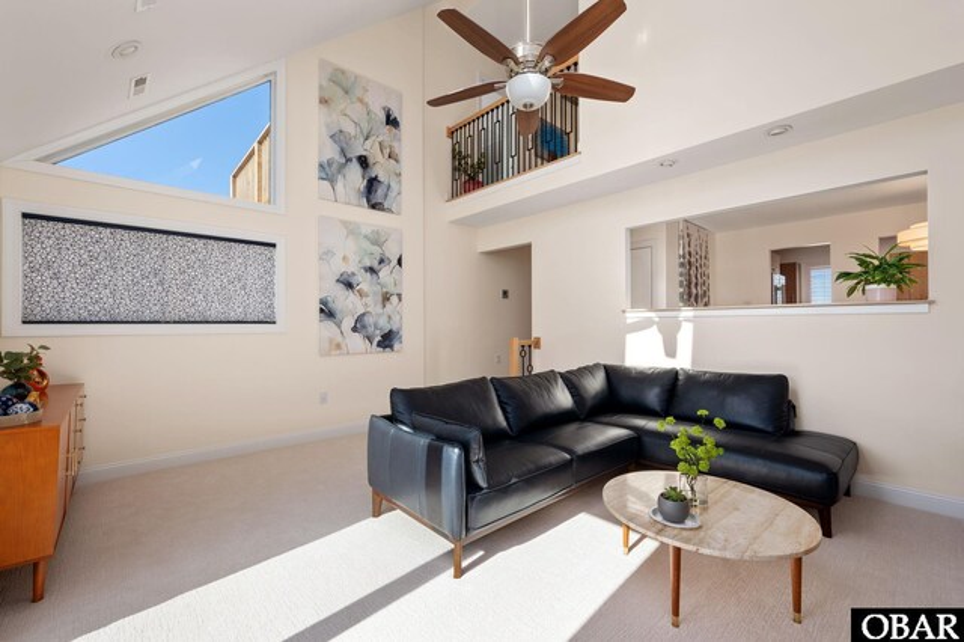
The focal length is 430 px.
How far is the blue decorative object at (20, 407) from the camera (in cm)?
196.9
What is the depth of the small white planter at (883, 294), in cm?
309.2
